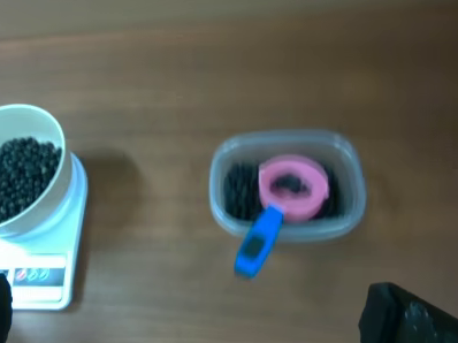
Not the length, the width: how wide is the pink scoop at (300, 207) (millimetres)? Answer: The real width of the pink scoop at (300, 207) is roughly 74 millimetres.
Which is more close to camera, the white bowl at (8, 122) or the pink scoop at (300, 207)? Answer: In this photo, of the white bowl at (8, 122) and the pink scoop at (300, 207), the one closer to the camera is the pink scoop.
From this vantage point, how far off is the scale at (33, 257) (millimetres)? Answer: Seen from the camera, the scale at (33, 257) lies at a depth of 451 millimetres.
